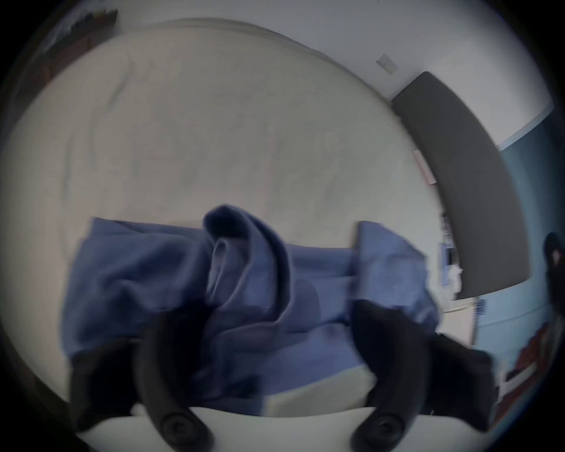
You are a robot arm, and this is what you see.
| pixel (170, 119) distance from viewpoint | 14 centimetres |
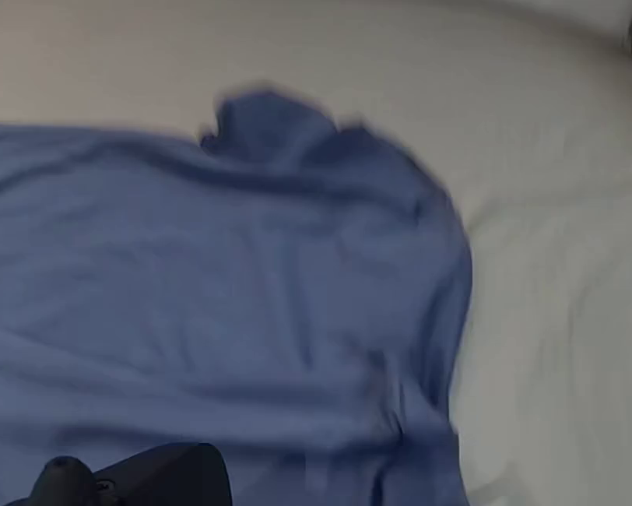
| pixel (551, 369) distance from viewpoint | 27 centimetres |
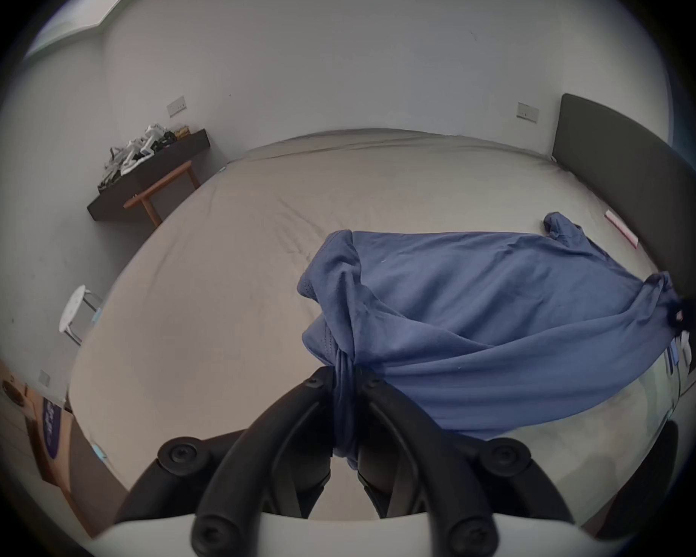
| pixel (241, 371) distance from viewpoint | 24 centimetres |
